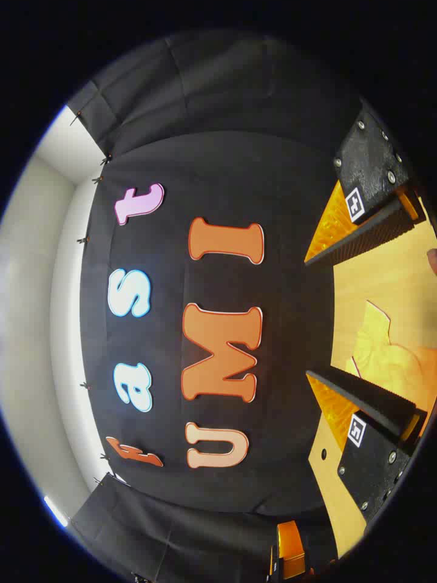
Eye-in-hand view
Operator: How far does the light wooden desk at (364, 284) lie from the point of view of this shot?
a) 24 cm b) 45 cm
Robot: b
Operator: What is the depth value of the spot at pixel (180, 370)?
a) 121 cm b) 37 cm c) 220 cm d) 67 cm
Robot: d
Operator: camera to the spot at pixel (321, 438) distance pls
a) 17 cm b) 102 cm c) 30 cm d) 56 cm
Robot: d
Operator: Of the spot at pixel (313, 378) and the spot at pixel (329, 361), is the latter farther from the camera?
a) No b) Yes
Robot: b
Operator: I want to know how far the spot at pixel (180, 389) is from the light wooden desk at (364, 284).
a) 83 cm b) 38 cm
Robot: a
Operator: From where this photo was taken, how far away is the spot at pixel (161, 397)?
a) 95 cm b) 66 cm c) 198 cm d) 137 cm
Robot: b
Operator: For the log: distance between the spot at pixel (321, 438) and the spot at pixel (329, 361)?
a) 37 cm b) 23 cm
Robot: a
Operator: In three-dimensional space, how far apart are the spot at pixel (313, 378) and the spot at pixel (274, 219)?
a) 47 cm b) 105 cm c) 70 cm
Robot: c
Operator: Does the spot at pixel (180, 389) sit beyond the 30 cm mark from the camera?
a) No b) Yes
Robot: b
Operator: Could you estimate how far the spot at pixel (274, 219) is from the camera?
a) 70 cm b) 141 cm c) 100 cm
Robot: a
